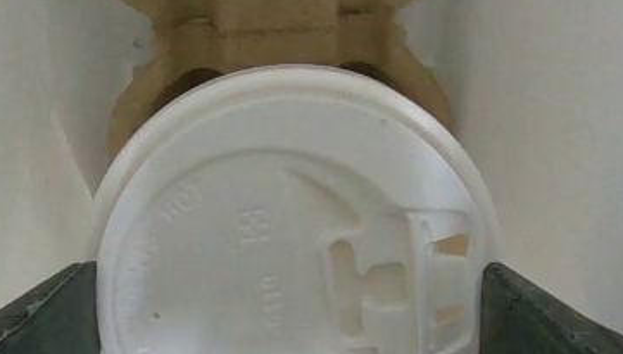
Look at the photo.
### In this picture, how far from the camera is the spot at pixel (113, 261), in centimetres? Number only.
13.7

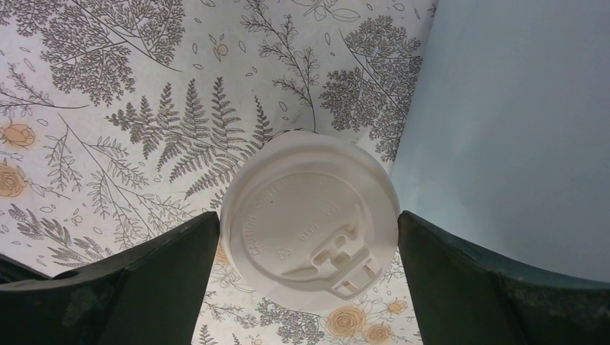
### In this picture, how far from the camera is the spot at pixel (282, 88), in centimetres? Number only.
23.6

